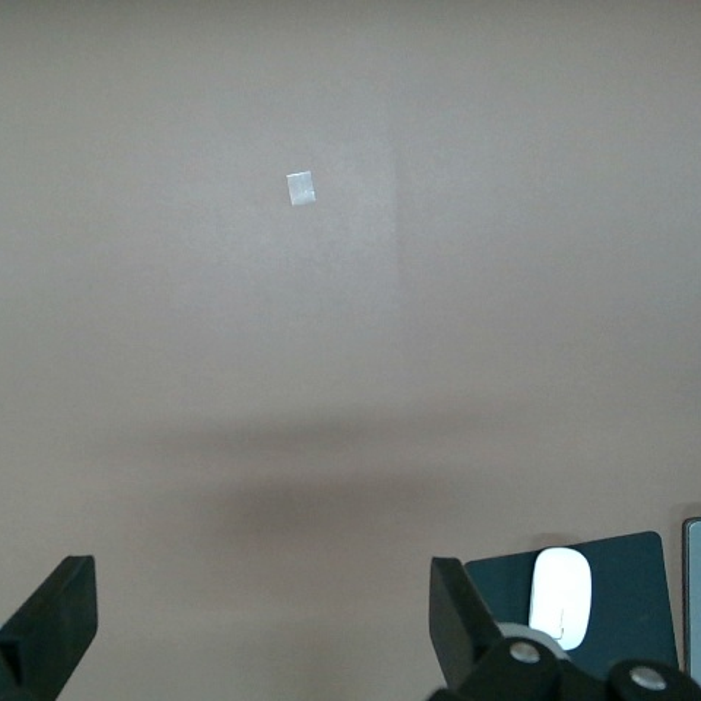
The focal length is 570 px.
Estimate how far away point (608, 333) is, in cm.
55.2
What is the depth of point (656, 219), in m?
0.534
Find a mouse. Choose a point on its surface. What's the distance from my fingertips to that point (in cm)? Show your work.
Where the fingertips would meet: pixel (264, 570), depth ≈ 16.4 cm
Mouse: pixel (561, 592), depth ≈ 56.2 cm
Forward = object depth - fingertip depth = 56.2 - 16.4 = 39.8 cm
Right of the fingertips ≈ 27.2 cm
Down from the fingertips ≈ 17.3 cm
Total distance = √(forward² + right² + down²) = √(39.8² + 27.2² + 17.3²) = 51.2 cm
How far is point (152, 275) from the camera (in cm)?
56.5
